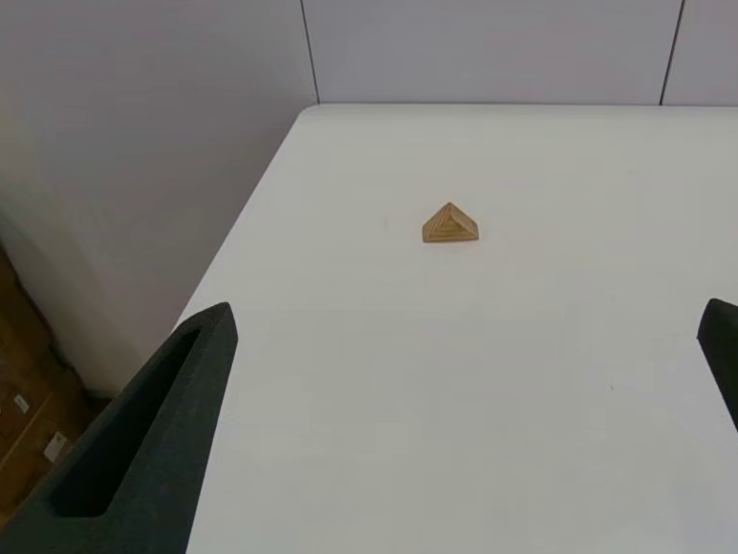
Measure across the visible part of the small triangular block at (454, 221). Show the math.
Physical size ≈ 4.4 cm
Edges: (423, 223), (474, 221)
Size in pixels = √((474 − 423)² + (223 − 221)²) = 51 px
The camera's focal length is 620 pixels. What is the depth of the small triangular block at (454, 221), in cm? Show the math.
Depth = focal length × physical size / size in pixels = 620 × 4.4 / 51 = 53.5 cm
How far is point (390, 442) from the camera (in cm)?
38.4
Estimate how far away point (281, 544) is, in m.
0.338
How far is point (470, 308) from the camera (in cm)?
46.9
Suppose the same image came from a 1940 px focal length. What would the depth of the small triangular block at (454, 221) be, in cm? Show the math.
Depth = focal length × physical size / size in pixels = 1940 × 4.4 / 51 = 167.4 cm
